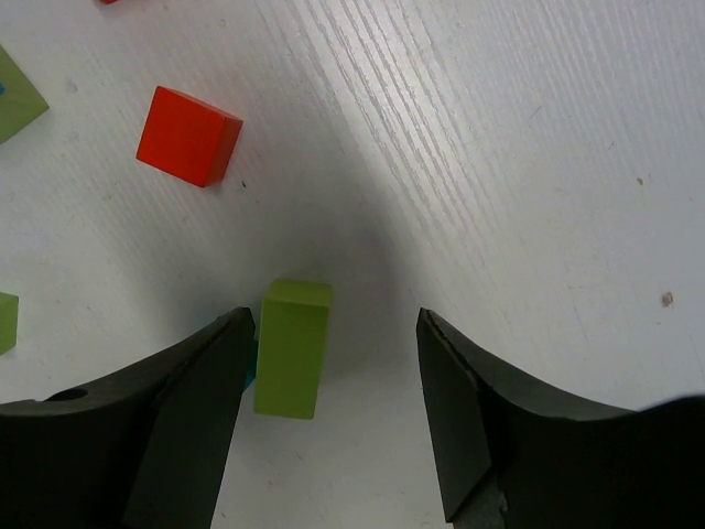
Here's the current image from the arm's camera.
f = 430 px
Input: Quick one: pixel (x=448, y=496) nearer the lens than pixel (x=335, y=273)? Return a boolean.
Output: True
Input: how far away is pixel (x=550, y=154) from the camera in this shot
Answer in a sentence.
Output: The photo places pixel (x=550, y=154) at a depth of 16.8 cm.
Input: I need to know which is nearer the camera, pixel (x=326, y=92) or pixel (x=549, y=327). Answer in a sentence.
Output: Of pixel (x=326, y=92) and pixel (x=549, y=327), the lower depth value goes to pixel (x=326, y=92).
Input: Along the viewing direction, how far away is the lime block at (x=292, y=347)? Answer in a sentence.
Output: The lime block at (x=292, y=347) has a depth from the camera of 16.3 cm.
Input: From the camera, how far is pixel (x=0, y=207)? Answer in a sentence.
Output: In camera coordinates, pixel (x=0, y=207) has a depth of 17.0 cm.
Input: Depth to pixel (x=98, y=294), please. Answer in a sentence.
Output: Relative to the camera, pixel (x=98, y=294) sits at a depth of 18.1 cm.
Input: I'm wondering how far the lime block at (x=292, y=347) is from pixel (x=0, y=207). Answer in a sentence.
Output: The Euclidean distance from pixel (x=0, y=207) to the lime block at (x=292, y=347) measures 12.9 cm.
